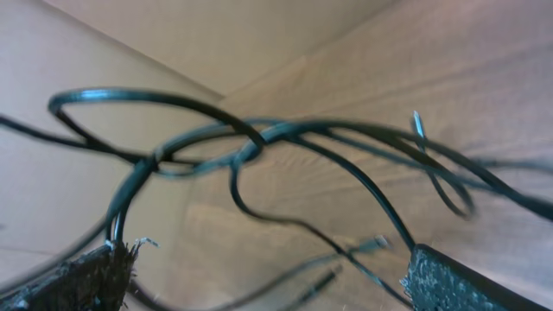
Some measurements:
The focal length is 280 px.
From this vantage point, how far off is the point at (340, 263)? 14.6 inches.
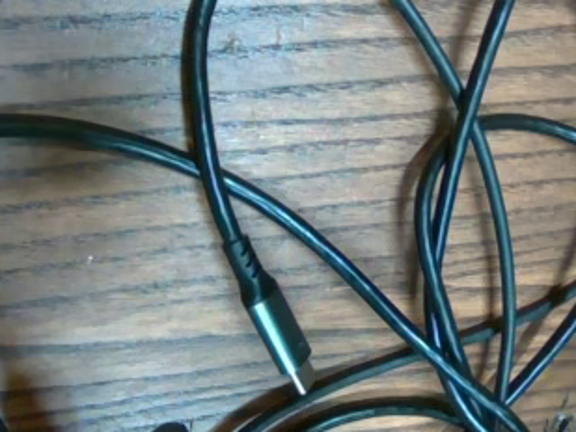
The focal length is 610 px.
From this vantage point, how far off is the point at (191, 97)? 5.8 inches.
